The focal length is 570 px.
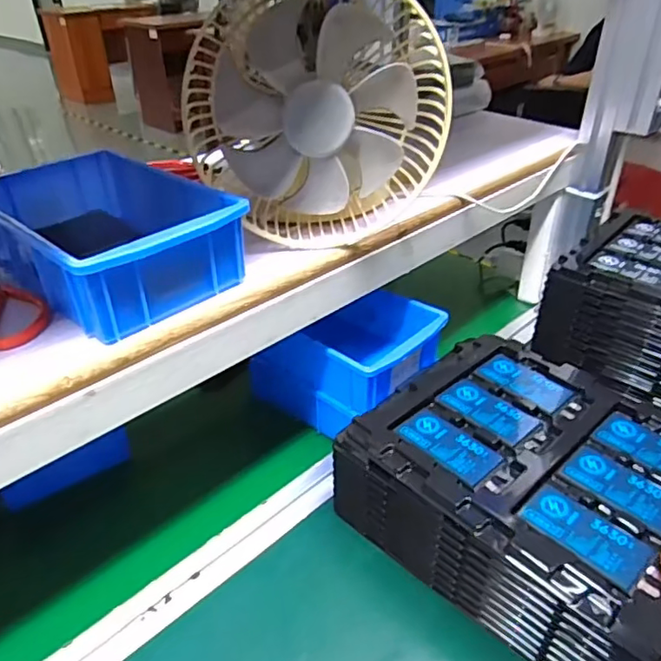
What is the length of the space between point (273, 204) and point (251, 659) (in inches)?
14.51

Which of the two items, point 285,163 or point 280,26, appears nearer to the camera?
point 280,26

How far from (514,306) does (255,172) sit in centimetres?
52.6

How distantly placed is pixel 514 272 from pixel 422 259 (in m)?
0.333

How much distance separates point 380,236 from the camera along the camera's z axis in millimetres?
513

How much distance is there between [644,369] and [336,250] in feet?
1.170

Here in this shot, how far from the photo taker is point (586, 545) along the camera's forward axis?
0.387 meters

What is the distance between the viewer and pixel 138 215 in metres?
0.512

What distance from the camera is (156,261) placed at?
0.373m

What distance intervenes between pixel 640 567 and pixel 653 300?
0.296m

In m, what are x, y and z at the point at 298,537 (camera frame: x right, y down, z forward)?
(-0.029, 0.190, 0.516)

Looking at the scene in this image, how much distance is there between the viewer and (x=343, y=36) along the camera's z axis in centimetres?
41.9

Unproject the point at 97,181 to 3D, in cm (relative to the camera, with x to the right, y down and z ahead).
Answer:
(-20.6, -13.0, 51.9)

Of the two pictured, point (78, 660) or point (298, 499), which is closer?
point (78, 660)

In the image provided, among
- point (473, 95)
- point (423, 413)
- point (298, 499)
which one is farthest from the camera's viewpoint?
point (473, 95)

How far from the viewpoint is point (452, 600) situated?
17.85 inches

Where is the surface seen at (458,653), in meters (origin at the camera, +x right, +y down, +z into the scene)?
(0.097, 0.246, 0.422)

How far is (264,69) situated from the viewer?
1.355 ft

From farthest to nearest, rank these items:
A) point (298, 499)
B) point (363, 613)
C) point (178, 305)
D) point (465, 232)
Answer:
point (465, 232), point (298, 499), point (363, 613), point (178, 305)

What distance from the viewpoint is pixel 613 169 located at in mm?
745

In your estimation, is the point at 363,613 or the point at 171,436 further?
the point at 171,436

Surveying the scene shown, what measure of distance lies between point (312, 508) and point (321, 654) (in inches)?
5.40

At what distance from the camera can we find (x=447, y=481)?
0.431m
